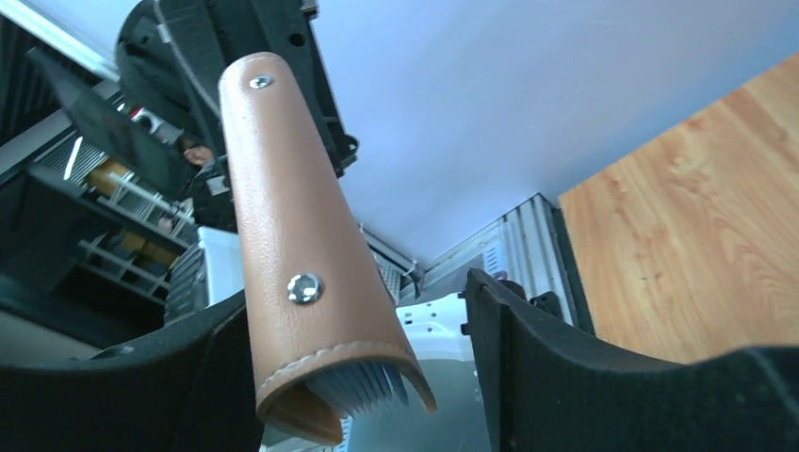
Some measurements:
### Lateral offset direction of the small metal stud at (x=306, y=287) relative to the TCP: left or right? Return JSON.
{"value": "left"}

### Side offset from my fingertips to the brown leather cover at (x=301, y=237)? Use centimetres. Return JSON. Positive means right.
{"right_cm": -1.3}

